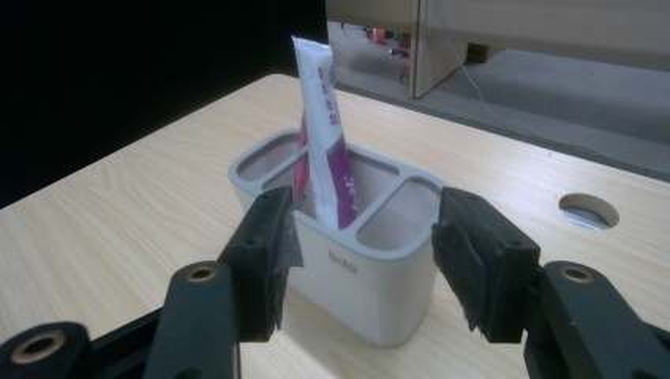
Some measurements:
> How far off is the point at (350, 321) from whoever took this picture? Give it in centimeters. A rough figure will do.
~25 cm
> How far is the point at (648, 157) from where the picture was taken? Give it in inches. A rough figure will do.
~52 in
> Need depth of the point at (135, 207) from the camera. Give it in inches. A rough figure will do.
~16 in
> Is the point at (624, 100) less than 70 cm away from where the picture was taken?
No
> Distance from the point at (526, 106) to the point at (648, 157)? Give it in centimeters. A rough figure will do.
~53 cm
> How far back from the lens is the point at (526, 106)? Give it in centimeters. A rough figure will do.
~168 cm
